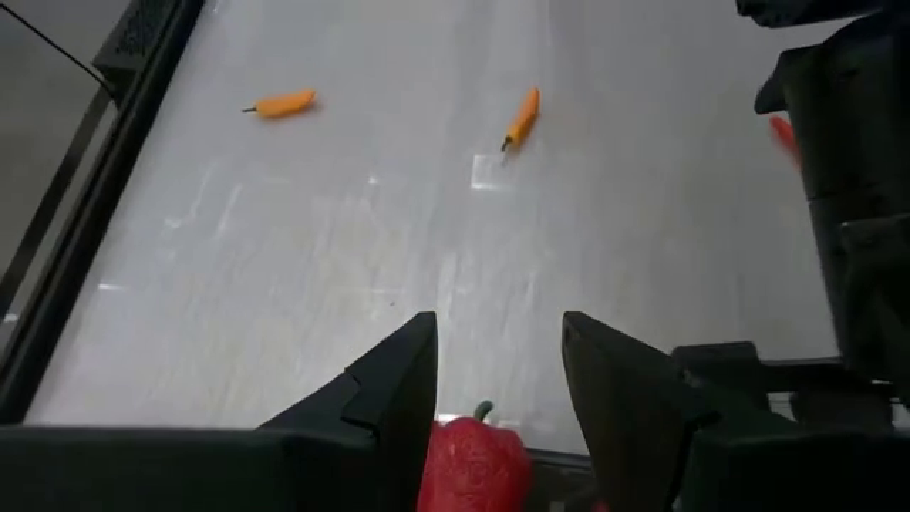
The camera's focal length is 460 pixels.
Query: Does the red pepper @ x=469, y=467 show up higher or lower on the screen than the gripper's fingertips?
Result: Lower.
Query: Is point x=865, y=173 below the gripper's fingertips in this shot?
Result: No.
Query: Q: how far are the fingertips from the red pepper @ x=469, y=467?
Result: 97 millimetres.
